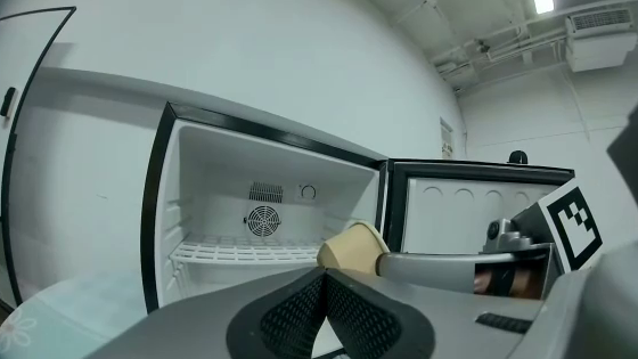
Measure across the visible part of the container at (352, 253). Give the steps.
Real size ≈ 5.7 cm
Edge pixels: (325, 242), (388, 251)
Size in pixels = √((388 - 325)² + (251 - 242)²) = 64 px
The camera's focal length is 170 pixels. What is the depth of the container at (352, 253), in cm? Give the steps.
Depth = focal length × real size / size in pixels = 170 × 5.7 / 64 = 15.1 cm
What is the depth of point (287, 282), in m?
0.082
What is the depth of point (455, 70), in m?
1.807
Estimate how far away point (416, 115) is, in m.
1.382
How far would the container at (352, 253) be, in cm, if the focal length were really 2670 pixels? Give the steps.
Depth = focal length × real size / size in pixels = 2670 × 5.7 / 64 = 237.8 cm
